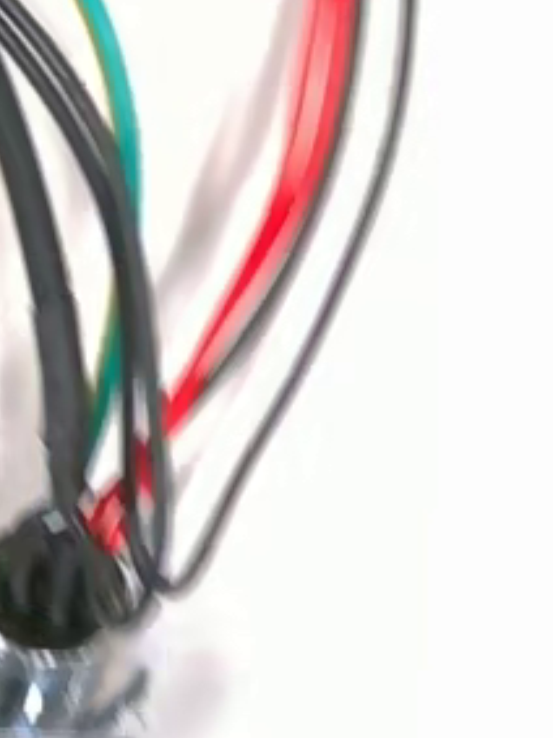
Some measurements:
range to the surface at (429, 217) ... 14.4 cm
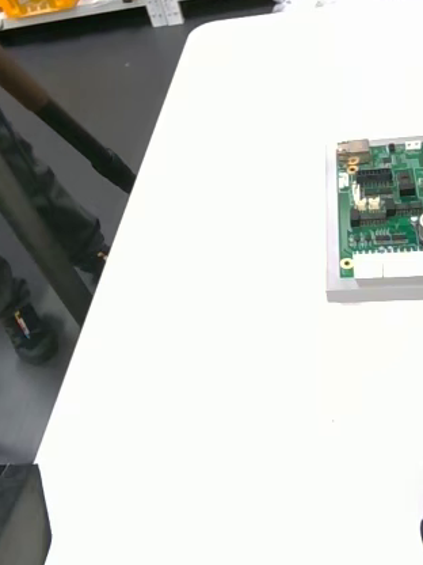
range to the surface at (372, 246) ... 37.1 cm
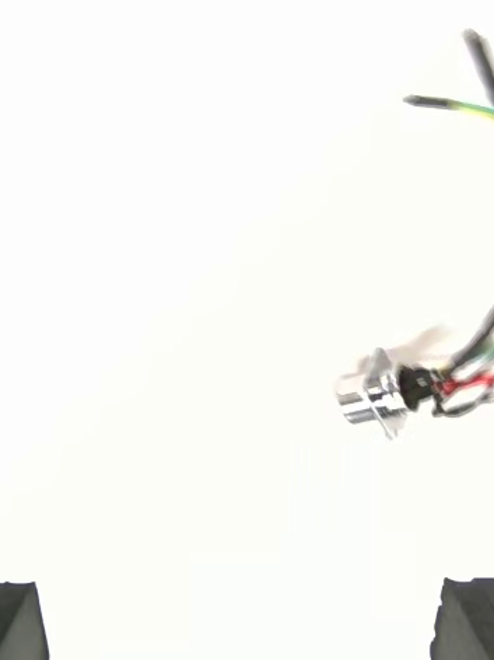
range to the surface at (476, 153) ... 23.1 cm
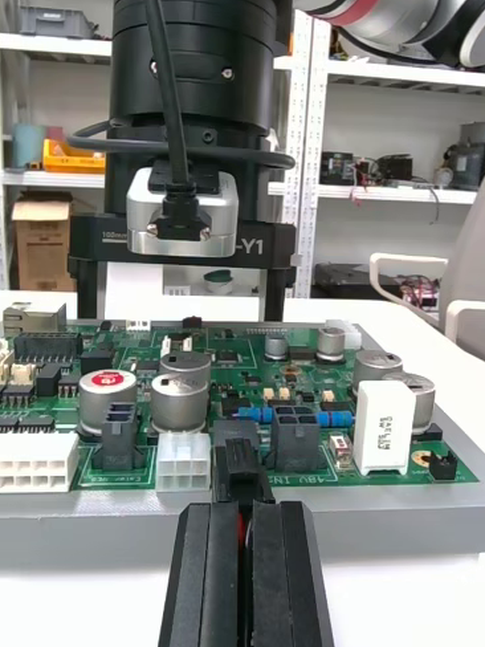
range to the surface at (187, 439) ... 14.7 cm
